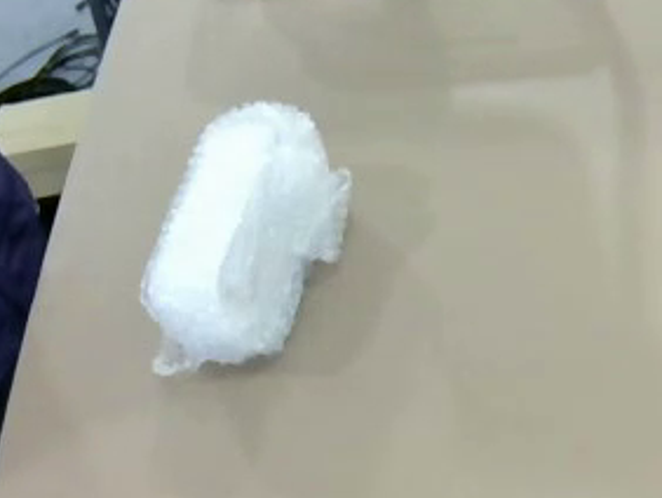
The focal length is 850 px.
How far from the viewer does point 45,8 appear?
7.859 ft

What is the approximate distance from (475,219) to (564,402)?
141 mm

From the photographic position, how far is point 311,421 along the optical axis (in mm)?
484

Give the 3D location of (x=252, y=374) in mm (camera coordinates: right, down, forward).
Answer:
(-47, 75, 509)

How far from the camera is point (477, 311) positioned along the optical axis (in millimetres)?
508

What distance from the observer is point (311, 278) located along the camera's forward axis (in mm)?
543

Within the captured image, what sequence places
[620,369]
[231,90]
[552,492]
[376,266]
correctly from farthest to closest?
[231,90] → [376,266] → [620,369] → [552,492]

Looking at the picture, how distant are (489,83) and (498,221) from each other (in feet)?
0.431

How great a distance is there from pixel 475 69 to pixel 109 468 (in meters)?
0.388

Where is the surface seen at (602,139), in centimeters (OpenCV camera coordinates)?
(18.8, -7.8, 57.2)

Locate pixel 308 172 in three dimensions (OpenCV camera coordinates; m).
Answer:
(-0.013, -0.046, 0.506)

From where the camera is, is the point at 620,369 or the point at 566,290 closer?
the point at 620,369

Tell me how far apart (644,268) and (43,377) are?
0.391 meters

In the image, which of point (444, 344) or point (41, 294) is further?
point (41, 294)

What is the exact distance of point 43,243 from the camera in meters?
0.773

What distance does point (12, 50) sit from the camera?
2309 millimetres

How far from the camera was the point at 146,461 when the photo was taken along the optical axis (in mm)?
485

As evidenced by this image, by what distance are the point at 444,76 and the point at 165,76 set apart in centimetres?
22.8

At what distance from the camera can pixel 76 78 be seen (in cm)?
216.3

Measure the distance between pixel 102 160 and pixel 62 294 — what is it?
12.3cm

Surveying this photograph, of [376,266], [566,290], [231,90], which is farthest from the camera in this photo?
[231,90]

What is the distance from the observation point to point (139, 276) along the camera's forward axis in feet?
1.864

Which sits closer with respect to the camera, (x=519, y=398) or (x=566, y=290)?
(x=519, y=398)
